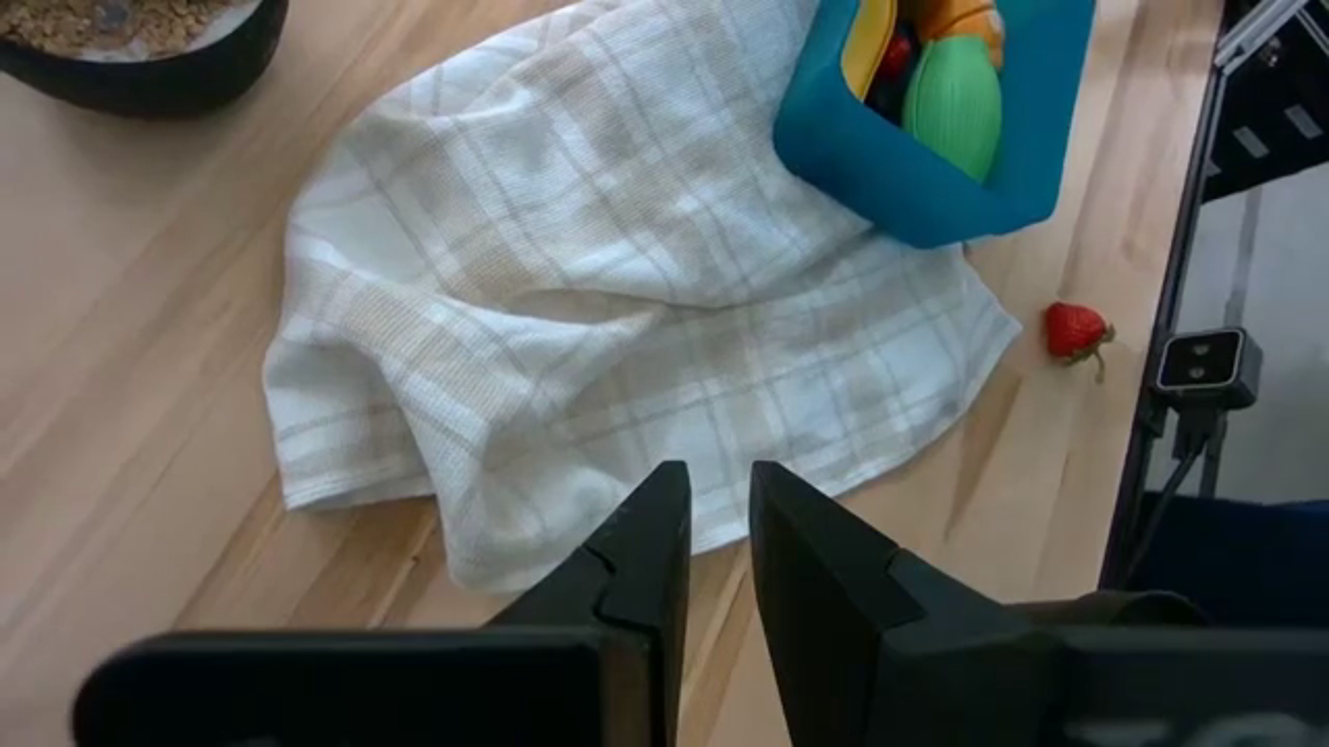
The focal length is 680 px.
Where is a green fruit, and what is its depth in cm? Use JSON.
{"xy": [952, 100], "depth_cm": 33.1}
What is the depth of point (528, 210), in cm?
25.8
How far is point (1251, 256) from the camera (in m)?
2.301
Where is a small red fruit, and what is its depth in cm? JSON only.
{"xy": [1076, 328], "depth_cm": 40.5}
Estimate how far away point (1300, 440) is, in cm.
223.0
